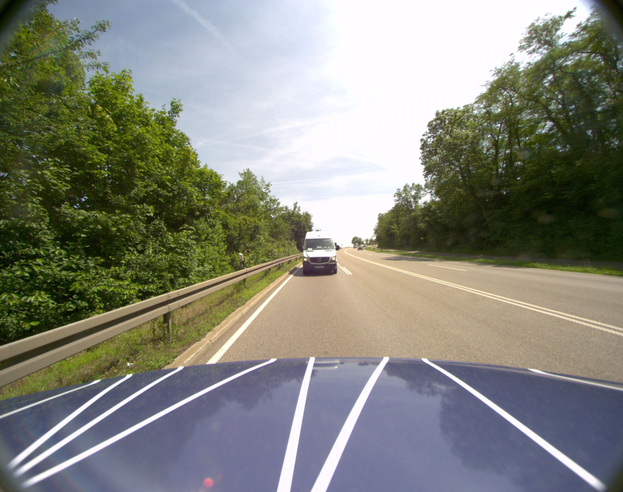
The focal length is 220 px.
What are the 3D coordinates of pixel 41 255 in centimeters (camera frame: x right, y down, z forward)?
(-519, 15, 419)

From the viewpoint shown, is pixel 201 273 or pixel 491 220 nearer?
pixel 201 273

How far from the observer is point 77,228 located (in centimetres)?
478

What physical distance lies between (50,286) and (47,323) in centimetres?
65

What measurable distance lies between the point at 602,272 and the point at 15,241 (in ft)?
70.1

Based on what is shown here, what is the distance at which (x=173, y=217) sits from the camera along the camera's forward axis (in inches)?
332

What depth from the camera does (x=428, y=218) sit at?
134ft

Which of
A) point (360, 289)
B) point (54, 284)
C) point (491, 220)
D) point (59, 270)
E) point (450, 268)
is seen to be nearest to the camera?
point (54, 284)

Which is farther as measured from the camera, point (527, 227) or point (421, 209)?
point (421, 209)

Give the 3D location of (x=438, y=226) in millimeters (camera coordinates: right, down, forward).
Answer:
(21171, -3766, 36946)

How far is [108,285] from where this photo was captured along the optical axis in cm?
546

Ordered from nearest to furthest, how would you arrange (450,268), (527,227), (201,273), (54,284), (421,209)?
(54,284) → (201,273) → (450,268) → (527,227) → (421,209)

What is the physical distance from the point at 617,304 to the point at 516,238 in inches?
877

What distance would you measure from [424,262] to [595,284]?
11.4 metres

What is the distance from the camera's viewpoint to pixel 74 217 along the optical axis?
486 cm

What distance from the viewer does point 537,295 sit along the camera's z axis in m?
6.71

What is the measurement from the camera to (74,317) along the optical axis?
13.4ft

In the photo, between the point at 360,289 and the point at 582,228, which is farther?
the point at 582,228

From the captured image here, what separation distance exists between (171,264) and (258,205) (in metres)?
15.3

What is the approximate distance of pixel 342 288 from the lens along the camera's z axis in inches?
341

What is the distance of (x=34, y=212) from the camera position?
4016mm

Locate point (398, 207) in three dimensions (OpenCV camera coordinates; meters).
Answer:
(20.93, -9.93, 53.55)

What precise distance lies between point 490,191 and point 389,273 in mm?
23753
